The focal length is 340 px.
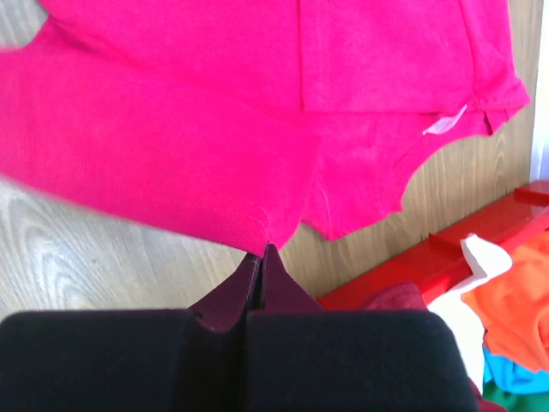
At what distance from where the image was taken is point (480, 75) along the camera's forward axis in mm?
324

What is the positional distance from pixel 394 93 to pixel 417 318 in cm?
29.7

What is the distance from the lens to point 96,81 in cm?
20.2

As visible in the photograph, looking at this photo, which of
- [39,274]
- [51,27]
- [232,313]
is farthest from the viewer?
[39,274]

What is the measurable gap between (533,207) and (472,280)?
0.575 feet

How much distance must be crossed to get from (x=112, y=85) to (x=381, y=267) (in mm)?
287

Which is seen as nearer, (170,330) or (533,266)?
(170,330)

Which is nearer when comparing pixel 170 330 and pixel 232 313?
pixel 170 330

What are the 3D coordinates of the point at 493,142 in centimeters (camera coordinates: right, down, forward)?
(24.8, -7.5, 38.0)

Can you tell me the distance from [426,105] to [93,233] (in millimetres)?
301

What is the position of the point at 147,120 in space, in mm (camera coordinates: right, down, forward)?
(-83, -56, 215)

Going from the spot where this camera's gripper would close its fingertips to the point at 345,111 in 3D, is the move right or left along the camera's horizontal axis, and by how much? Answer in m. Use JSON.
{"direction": "right", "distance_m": 0.063}

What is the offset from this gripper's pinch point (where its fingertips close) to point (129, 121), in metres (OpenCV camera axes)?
(-0.087, -0.074, 0.062)

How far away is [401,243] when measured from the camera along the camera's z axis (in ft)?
1.182

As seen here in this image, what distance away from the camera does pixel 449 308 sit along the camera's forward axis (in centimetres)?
36.8

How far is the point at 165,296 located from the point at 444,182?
0.304 meters

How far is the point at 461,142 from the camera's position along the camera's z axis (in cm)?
35.8

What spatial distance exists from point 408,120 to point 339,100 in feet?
0.268

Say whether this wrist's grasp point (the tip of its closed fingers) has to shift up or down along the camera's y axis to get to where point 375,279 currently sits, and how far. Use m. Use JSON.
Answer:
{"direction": "down", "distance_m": 0.051}

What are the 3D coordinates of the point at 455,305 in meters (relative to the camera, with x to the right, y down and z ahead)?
(0.203, 0.111, 0.378)

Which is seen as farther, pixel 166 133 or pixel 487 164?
pixel 487 164

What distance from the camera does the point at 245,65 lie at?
9.35 inches

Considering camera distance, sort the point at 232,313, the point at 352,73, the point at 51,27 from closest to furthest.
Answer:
the point at 232,313 < the point at 51,27 < the point at 352,73

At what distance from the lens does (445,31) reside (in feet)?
0.979

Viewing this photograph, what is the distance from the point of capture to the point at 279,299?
0.086 metres

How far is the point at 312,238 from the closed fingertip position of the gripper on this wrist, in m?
0.163

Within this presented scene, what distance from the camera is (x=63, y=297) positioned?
23.1cm
